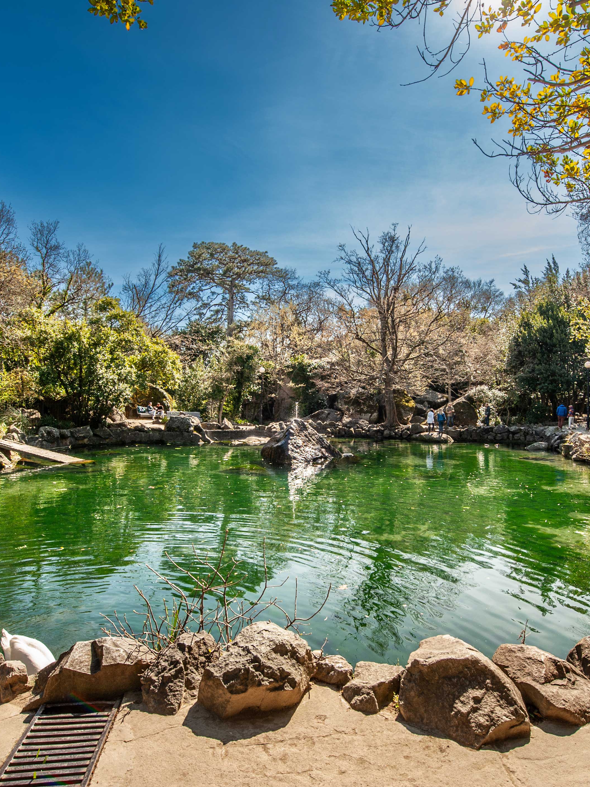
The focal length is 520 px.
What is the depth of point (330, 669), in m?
2.84
